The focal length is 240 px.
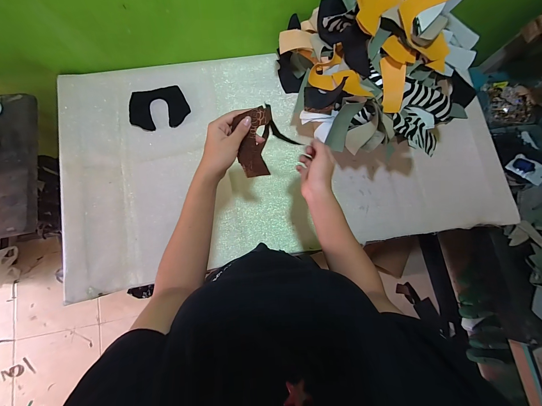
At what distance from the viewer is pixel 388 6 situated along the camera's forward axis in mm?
481

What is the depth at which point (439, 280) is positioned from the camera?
4.366 ft

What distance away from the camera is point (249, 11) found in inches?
23.54

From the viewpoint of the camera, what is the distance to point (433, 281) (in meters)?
1.351

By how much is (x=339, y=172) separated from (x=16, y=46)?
0.918 metres

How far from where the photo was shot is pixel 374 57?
1.679 feet

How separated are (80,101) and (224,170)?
0.579 m

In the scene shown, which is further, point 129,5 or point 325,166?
point 129,5

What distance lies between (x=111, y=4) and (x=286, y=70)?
43.3cm

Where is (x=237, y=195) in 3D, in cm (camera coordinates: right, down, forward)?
(-9.2, -2.0, 64.6)

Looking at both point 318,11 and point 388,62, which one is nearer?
point 388,62

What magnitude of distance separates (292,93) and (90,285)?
0.732 metres

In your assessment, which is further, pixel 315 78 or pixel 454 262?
pixel 454 262

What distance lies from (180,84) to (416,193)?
2.440ft

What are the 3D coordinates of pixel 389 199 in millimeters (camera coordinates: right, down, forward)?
(329, -9, 660)

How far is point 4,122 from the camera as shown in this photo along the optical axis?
2.132ft

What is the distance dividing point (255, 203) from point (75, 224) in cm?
45.8

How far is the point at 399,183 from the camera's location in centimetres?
66.6

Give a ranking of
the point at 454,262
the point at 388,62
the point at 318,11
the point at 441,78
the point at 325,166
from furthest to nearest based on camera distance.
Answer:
the point at 454,262, the point at 441,78, the point at 318,11, the point at 388,62, the point at 325,166

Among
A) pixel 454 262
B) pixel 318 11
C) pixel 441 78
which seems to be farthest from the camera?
pixel 454 262

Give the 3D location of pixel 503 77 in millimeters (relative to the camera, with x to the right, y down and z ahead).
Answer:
(876, -473, 896)

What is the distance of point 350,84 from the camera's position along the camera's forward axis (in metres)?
0.542

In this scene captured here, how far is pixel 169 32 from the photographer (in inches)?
23.87
